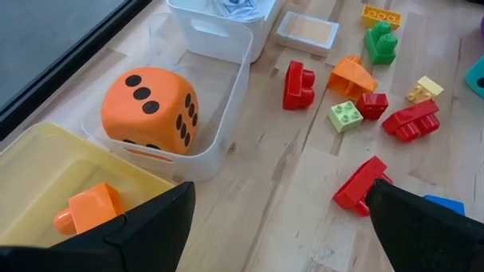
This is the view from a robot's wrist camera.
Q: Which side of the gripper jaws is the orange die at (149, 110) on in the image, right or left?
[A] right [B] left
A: B
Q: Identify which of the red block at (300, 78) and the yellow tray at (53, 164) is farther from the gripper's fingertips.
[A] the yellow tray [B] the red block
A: A
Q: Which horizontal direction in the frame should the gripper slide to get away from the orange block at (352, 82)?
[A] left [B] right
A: A
